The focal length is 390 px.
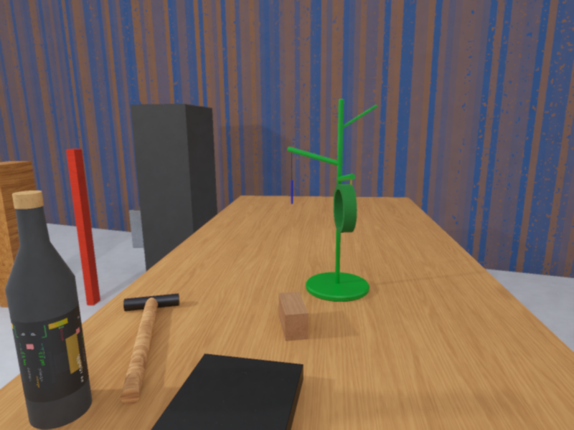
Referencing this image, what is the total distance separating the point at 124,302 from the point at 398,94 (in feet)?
7.960

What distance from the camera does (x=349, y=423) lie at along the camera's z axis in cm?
50.8

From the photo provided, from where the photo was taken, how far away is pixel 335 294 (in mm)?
863

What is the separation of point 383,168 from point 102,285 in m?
2.078

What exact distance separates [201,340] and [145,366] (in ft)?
0.391

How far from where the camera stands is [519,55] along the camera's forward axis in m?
2.432

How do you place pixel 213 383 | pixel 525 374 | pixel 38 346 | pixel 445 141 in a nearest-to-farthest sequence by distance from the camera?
1. pixel 38 346
2. pixel 213 383
3. pixel 525 374
4. pixel 445 141

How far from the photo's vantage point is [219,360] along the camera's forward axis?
598 mm

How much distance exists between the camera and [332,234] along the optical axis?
137.7 centimetres

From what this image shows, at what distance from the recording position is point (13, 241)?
2161 millimetres

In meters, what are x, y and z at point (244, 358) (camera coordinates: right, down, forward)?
(-0.066, 0.221, 0.603)

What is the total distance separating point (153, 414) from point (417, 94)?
2.636m

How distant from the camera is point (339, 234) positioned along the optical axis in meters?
0.892

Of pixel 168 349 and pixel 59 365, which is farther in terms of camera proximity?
pixel 168 349

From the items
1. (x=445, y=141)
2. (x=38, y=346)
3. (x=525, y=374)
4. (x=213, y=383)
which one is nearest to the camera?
(x=38, y=346)

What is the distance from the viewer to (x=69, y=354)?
50.1cm

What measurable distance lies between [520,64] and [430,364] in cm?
247.7

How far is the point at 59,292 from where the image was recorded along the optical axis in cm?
48.1

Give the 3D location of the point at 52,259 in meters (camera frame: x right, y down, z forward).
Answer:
(-0.288, 0.055, 0.484)

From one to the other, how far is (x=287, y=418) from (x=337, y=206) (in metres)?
0.437

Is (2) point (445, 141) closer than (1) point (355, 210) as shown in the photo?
No

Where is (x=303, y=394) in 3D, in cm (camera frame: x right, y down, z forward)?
(2.3, 25.8, 56.4)

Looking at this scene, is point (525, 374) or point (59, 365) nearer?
point (59, 365)
